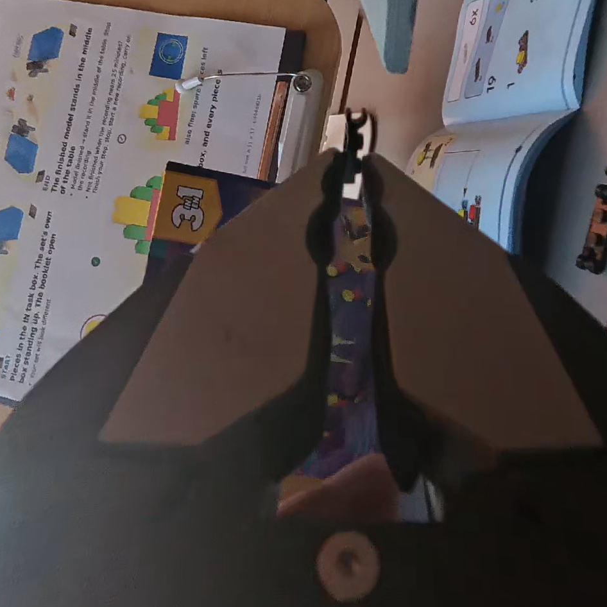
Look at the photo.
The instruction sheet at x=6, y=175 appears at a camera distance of 38.5 centimeters.
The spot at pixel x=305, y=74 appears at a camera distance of 30.5 centimeters.
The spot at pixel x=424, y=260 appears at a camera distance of 9.2 centimeters.
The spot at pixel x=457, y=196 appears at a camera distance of 21.2 centimeters.
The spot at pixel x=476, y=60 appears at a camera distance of 23.5 centimeters.
